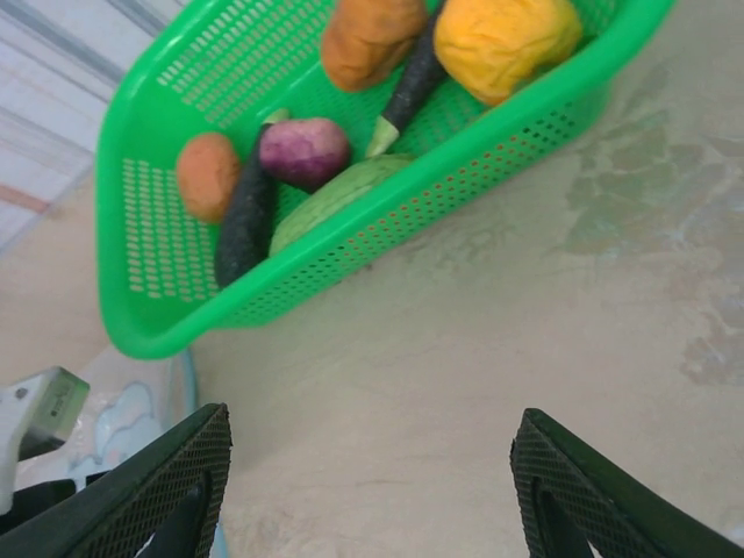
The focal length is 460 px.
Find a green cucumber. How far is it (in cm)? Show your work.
Pixel: (365, 174)
Edges: (273, 236), (397, 153)
Span in pixels = sqrt((397 - 273)^2 + (236 - 153)^2) = 149 px
True span: about 10.5 cm
Depth = focal length * true span / span in pixels = 460 * 10.5 / 149 = 32.4 cm
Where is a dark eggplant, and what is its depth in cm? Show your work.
Pixel: (244, 238)
Edges: (231, 194), (275, 203)
Span in pixels = sqrt((275 - 231)^2 + (203 - 194)^2) = 45 px
True span: about 3.5 cm
Depth = focal length * true span / span in pixels = 460 * 3.5 / 45 = 35.8 cm
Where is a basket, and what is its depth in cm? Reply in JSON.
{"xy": [234, 61], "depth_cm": 38.5}
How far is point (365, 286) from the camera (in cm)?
32.0
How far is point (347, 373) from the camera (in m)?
0.309
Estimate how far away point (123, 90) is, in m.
0.383
